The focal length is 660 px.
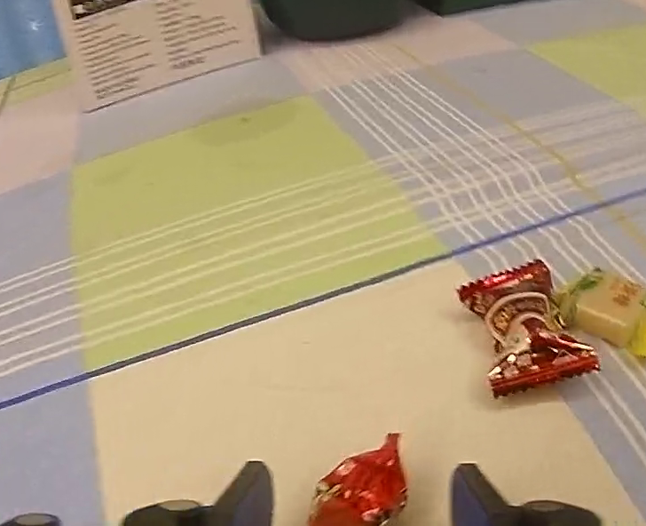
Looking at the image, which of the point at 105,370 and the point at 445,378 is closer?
the point at 445,378

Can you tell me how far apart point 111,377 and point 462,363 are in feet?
0.409

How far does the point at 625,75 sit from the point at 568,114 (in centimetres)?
7.0

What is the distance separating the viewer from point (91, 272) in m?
0.282

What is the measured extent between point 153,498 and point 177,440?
22mm

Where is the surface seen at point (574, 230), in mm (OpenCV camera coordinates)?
(102, -14, 256)

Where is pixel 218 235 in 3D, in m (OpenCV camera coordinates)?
(-0.045, -0.012, 0.287)

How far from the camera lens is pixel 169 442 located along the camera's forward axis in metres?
0.204

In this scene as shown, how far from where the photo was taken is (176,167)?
0.342 m

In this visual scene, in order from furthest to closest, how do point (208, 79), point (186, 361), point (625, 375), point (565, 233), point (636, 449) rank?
point (208, 79), point (565, 233), point (186, 361), point (625, 375), point (636, 449)

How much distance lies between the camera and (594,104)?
0.336 metres

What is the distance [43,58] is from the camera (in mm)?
790

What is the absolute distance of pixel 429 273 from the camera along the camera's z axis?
0.817ft

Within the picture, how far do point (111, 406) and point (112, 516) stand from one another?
46 mm

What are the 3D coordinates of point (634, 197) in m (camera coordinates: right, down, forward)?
(0.135, -0.030, 0.268)

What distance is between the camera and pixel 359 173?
309 mm

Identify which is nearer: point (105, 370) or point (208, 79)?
point (105, 370)

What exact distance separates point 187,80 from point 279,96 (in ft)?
0.295

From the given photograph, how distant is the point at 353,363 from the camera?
8.65 inches

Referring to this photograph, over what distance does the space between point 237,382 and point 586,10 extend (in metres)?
0.405

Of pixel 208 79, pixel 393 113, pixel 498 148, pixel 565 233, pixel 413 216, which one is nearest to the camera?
pixel 565 233

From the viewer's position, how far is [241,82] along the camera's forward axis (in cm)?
42.2

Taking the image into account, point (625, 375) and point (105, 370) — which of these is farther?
point (105, 370)
